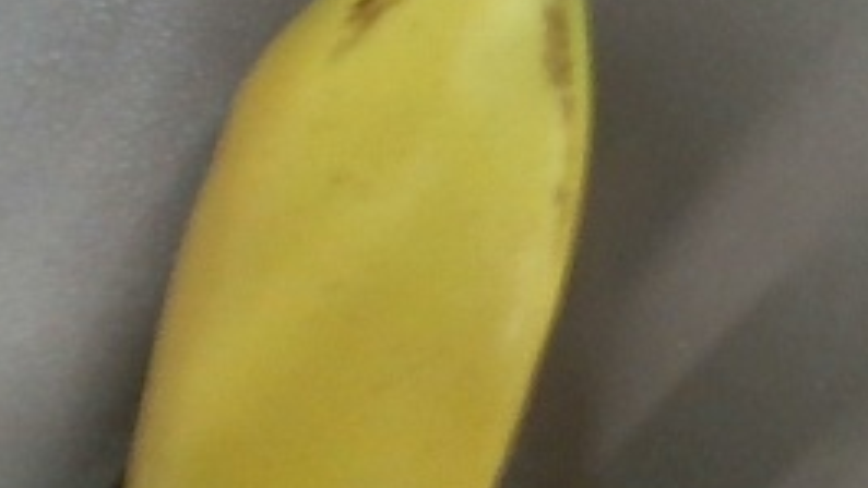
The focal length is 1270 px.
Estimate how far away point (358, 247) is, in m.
0.111
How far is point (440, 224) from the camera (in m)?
0.110
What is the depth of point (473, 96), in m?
0.109
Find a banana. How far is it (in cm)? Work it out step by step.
Position in the image: (368, 276)
Edge pixels: (156, 344), (510, 440)
Size in pixels = sqrt((510 - 156)^2 + (440 - 344)^2) = 367 px
True size: about 3.5 cm
Depth = focal length * true size / size in pixels = 1270 * 3.5 / 367 = 12.1 cm
